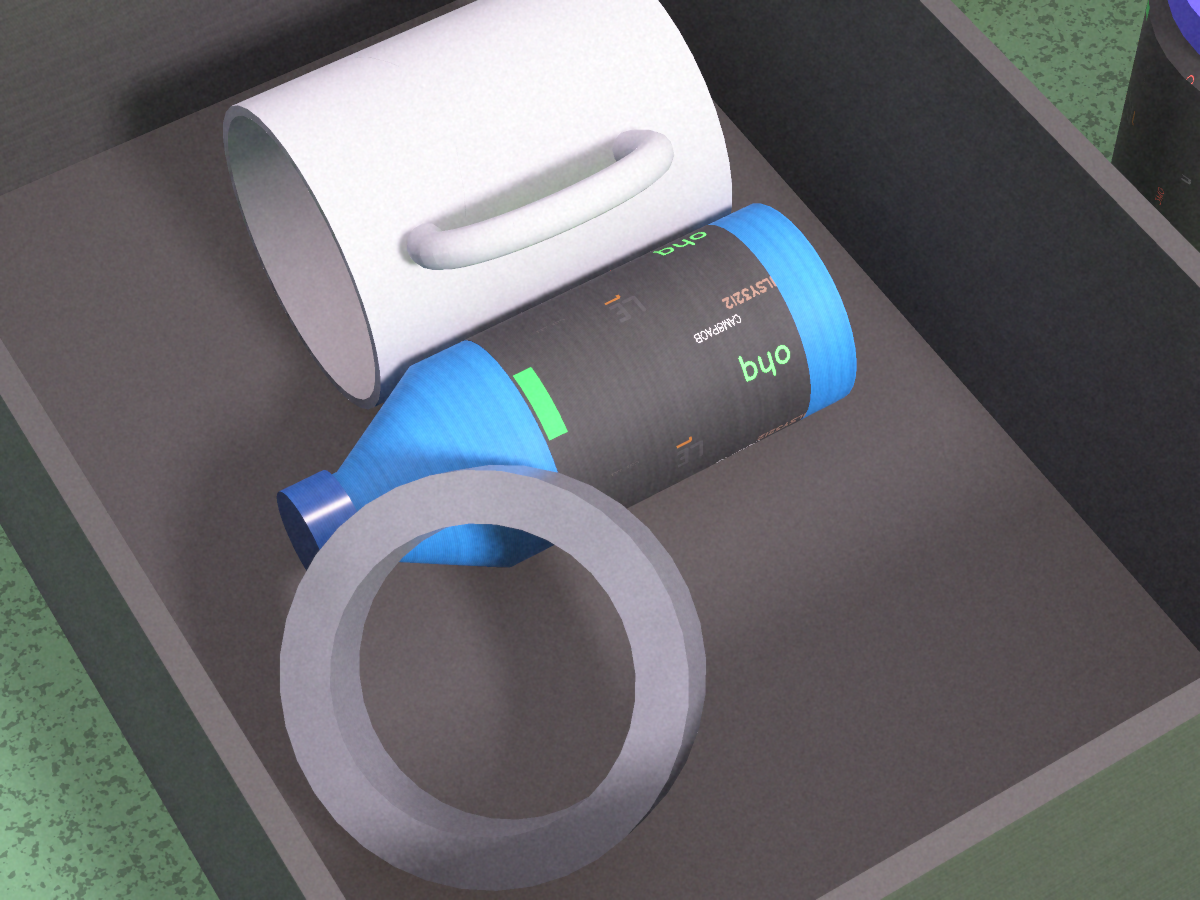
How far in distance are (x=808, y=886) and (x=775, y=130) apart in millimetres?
242

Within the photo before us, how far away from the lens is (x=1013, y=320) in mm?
707

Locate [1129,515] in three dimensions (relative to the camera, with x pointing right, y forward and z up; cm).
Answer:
(14.0, 69.8, -1.7)

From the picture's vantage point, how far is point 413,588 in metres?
0.71

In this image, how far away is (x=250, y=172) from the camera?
0.75m

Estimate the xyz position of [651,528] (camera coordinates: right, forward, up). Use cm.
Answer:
(1.4, 72.1, -2.2)

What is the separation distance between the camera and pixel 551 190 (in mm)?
697

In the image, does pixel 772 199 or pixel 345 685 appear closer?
pixel 345 685

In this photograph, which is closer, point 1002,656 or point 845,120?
point 1002,656

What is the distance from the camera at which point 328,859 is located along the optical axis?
0.66 meters

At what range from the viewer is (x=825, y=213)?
0.78 meters

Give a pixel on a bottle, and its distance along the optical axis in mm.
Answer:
[607, 385], 680 mm

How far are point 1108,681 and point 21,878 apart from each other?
0.28 meters

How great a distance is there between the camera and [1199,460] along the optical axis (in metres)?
0.65

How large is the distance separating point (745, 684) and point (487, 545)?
78mm

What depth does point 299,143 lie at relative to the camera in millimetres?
683

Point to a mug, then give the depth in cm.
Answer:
(458, 169), 68.7 cm

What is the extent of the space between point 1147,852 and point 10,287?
37.1 cm
